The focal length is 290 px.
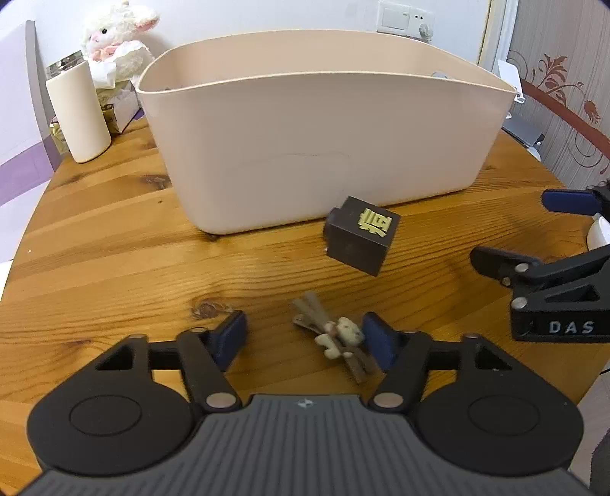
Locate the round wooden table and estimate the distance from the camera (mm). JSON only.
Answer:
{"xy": [114, 244], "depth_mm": 197}

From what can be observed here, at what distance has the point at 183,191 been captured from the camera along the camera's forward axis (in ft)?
0.539

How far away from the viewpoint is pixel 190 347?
0.280 feet

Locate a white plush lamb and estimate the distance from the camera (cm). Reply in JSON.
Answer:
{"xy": [118, 38], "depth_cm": 29.9}

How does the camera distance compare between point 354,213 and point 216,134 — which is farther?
point 354,213

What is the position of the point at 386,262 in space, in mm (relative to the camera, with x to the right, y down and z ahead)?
(56, 10, 193)

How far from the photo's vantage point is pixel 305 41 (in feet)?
0.847

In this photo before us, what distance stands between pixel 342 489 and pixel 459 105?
0.199 meters

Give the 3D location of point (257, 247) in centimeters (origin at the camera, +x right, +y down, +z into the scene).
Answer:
(-3.4, 0.0, 19.9)

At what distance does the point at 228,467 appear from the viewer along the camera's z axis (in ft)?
0.127

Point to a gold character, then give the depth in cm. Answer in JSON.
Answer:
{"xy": [375, 221], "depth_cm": 17.7}

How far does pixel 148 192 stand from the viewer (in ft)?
0.784

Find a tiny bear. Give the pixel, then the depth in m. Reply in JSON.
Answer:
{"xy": [336, 338], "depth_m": 0.151}

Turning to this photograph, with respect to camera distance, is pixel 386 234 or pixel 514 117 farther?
pixel 514 117

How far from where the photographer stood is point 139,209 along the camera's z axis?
224 mm

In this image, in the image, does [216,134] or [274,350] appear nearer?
[216,134]

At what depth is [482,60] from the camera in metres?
0.623

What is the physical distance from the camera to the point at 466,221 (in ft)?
0.735

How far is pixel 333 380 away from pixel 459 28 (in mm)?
907

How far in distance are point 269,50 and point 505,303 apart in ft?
1.080

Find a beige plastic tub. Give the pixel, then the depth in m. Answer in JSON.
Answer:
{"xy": [324, 130], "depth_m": 0.144}

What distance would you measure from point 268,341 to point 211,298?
0.047 metres

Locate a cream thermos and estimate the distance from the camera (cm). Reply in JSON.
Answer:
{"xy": [78, 113], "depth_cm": 23.7}
